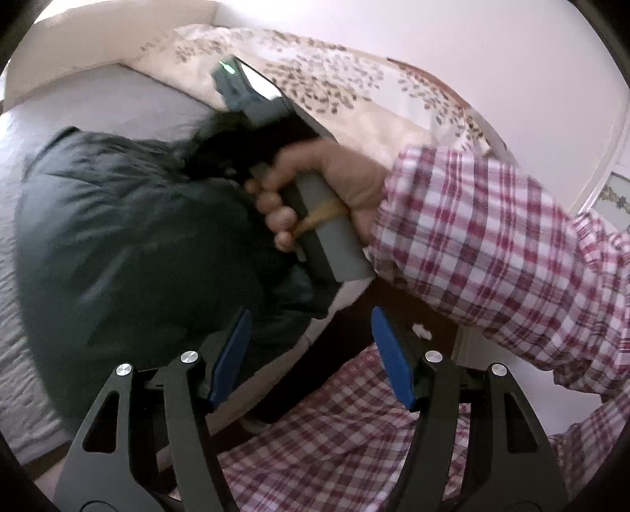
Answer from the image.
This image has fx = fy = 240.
**Estimate the camera's range to the spot at (202, 355). Give it in meters. Answer in JSON.**
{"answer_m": 0.078}

**how far the spot at (262, 108) from the cream floral duvet located at (335, 79)
Give it in meters. Answer in JSON.**
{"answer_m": 0.591}

**Is the cream floral duvet located at (335, 79) nearer the camera than the spot at (197, 392), or is it the reverse? Answer in JSON.**
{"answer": "spot at (197, 392)"}

**What is the Euclidean distance between the spot at (202, 355) and the spot at (491, 101), in meters? Answer in JSON.**
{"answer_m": 1.195}

**is the camera less than 0.28 meters away from the spot at (292, 162)
Answer in JSON.**
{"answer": true}

**What's the as-the-crow-flies distance from the spot at (195, 79) to the spot at (304, 442), in meters? Answer in JSON.**
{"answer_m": 0.913}

